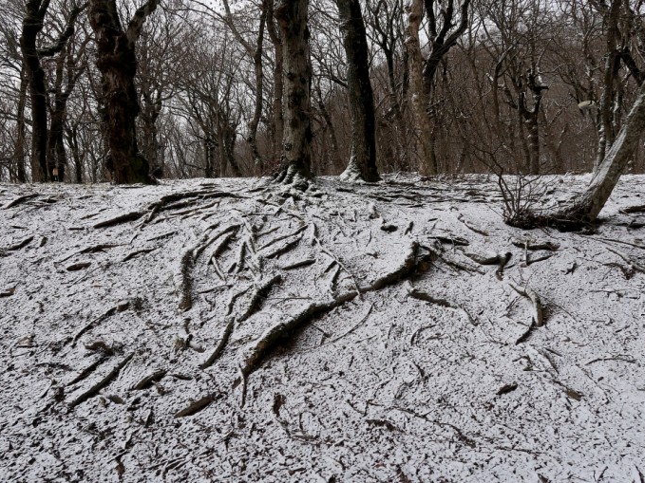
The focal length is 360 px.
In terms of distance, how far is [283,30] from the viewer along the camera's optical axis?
14.5 feet

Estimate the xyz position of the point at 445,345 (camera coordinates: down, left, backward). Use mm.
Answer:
(637, -747, -2226)

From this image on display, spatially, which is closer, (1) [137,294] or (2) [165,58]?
(1) [137,294]

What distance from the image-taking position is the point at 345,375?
204 cm

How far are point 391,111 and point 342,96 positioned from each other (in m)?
7.16

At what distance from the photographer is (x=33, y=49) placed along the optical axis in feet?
26.3

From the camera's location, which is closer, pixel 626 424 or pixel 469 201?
pixel 626 424

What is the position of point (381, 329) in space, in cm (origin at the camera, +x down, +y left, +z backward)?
(57, -38, -236)

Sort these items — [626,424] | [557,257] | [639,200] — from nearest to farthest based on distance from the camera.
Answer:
1. [626,424]
2. [557,257]
3. [639,200]

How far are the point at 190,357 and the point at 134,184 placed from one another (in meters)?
3.90

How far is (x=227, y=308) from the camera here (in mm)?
2452

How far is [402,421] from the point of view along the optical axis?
175 centimetres

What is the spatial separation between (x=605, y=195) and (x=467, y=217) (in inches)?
44.5

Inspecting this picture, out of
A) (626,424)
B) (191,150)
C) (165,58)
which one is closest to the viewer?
(626,424)

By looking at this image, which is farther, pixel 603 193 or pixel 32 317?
pixel 603 193

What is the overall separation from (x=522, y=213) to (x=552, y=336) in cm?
154

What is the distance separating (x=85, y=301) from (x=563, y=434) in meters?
2.86

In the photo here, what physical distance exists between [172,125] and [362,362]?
2781cm

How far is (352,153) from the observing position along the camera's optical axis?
5.94 m

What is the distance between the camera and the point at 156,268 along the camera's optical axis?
283cm

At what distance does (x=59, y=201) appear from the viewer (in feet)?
13.0

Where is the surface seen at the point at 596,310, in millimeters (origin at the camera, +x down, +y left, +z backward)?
(455, -1794, -2411)

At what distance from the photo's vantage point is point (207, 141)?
1871 centimetres
